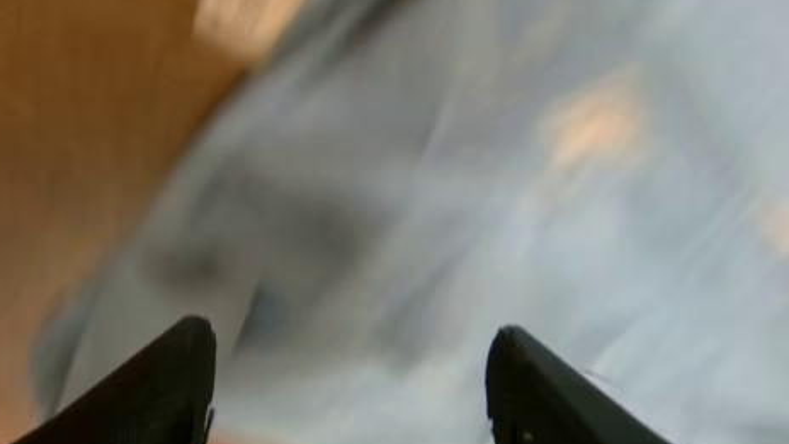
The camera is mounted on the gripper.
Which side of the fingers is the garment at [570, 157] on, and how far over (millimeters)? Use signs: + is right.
+64
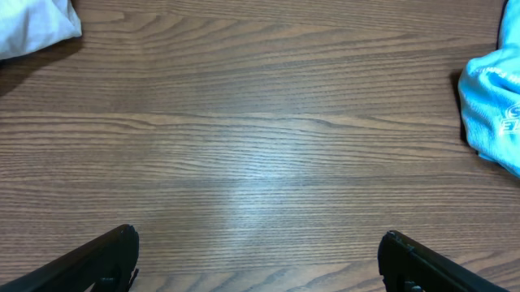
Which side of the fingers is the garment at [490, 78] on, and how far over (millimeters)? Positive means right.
+270
